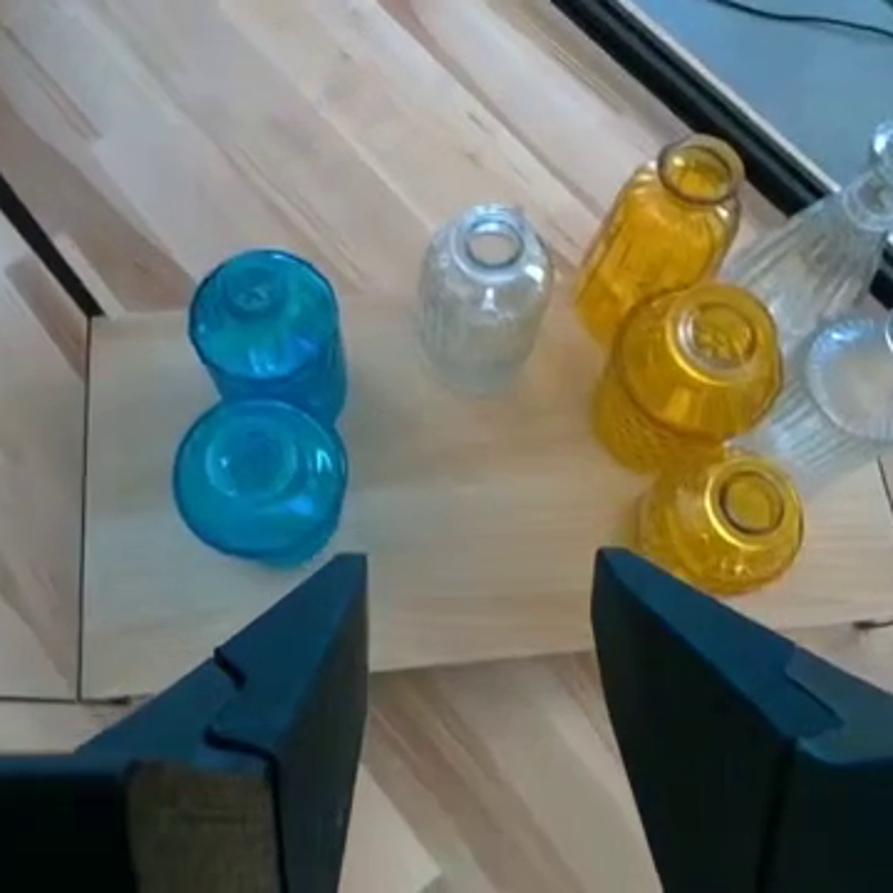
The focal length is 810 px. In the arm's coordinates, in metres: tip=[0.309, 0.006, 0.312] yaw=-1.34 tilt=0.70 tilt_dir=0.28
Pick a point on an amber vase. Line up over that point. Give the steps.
Amber vase: pixel (693, 375)
Where the gripper would land: (451, 692)
Gap right in the picture ≈ 0.095 m
Gap up in the picture ≈ 0.115 m
Picture right, in the arm's axes = (cos(yaw), sin(yaw)) = (cos(-1.34), sin(-1.34)) = (0.229, -0.973)
Picture up, in the arm's axes = (-sin(yaw), cos(yaw)) = (0.973, 0.229)
Move = gap right × picture right + gap up × picture up = 0.095 × (0.229, -0.973) + 0.115 × (0.973, 0.229) = (0.134, -0.066) m
Goal = tip + move = (0.309, 0.006) + (0.134, -0.066) = (0.443, -0.060) m
Distance to move = √(0.134² + (-0.066)²) = 0.149 m
Lined up already (within 0.02 m)? 0.149 ≥ 0.02, so no
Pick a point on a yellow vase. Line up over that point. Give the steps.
Yellow vase: pixel (670, 224)
Where the gripper would land: (451, 692)
Gap right in the picture ≈ 0.095 m
Gap up in the picture ≈ 0.188 m
Picture right, in the arm's axes = (cos(yaw), sin(yaw)) = (cos(-1.34), sin(-1.34)) = (0.229, -0.973)
Picture up, in the arm's axes = (-sin(yaw), cos(yaw)) = (0.973, 0.229)
Move = gap right × picture right + gap up × picture up = 0.095 × (0.229, -0.973) + 0.188 × (0.973, 0.229) = (0.205, -0.049) m
Goal = tip + move = (0.309, 0.006) + (0.205, -0.049) = (0.514, -0.043) m
Distance to move = √(0.205² + (-0.049)²) = 0.211 m
Lined up already (within 0.02 m)? 0.211 ≥ 0.02, so no
